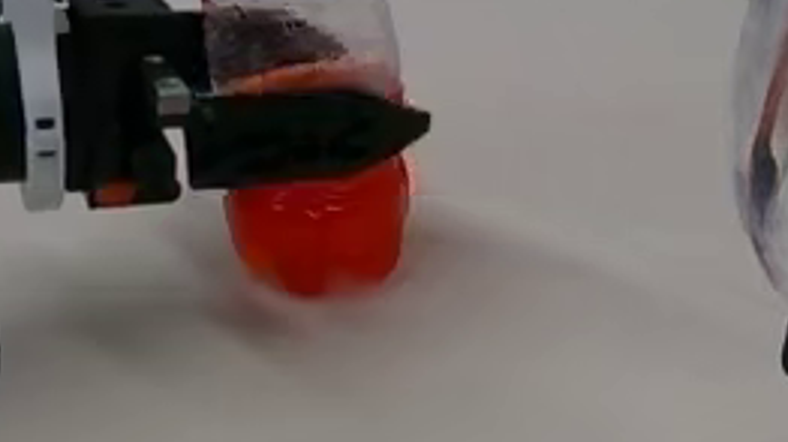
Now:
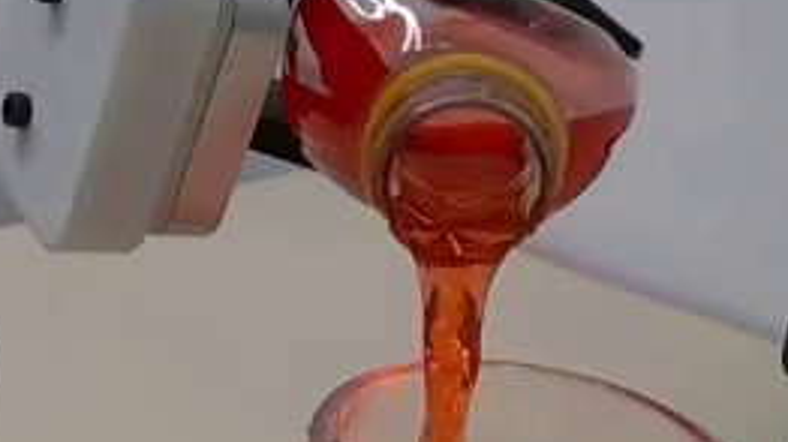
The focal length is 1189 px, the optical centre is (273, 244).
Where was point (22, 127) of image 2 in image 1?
moved
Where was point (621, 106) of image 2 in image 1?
moved
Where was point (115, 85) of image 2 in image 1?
moved
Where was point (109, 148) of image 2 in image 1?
moved
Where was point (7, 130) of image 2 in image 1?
moved
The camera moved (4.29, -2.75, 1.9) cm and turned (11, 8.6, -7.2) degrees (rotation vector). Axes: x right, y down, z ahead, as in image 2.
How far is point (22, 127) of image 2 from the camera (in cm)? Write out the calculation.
Match in image 1: it moved, so can't triangulate
Estimated depth: about 18.0 cm
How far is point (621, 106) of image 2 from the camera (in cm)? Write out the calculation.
Match in image 1: it moved, so can't triangulate
Estimated depth: about 19.9 cm
